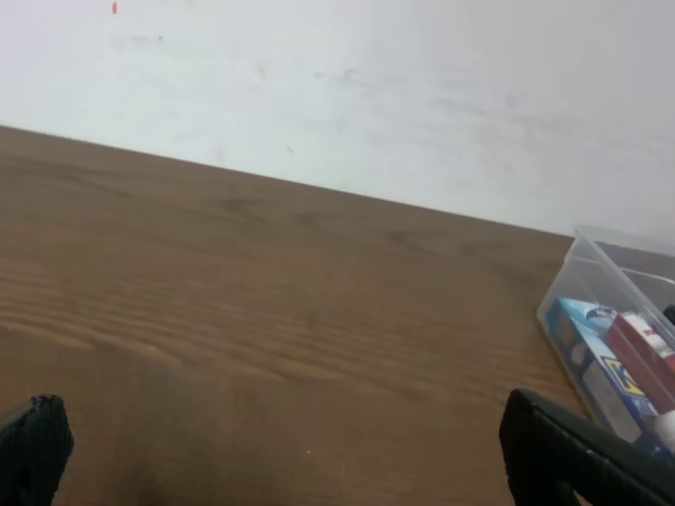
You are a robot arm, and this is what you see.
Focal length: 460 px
**Do you know how far the fingertips are from the container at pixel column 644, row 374 (inches)?**
14.1 in

